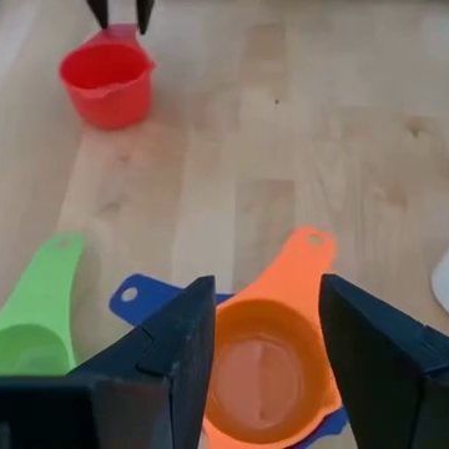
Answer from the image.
Euclidean distance to the navy cup @ <132, 301> from fingertips (centimetres): 19.6
